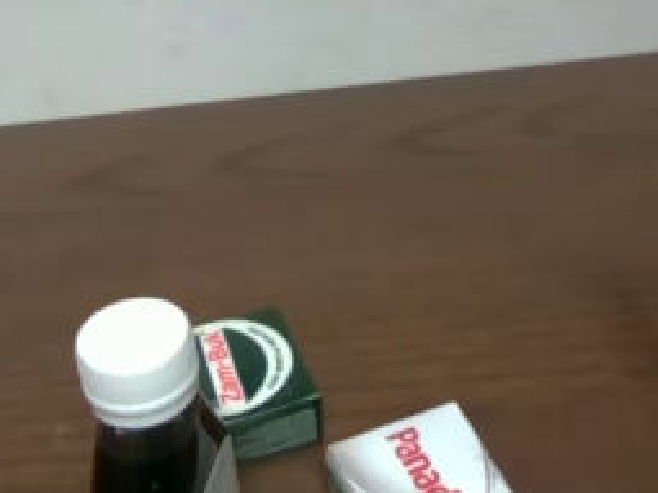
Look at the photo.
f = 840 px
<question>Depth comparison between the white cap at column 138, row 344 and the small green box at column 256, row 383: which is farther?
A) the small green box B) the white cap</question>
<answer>A</answer>
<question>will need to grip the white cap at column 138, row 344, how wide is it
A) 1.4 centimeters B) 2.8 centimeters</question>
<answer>B</answer>
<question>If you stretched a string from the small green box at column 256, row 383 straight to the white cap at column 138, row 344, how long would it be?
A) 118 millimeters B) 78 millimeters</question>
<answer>A</answer>
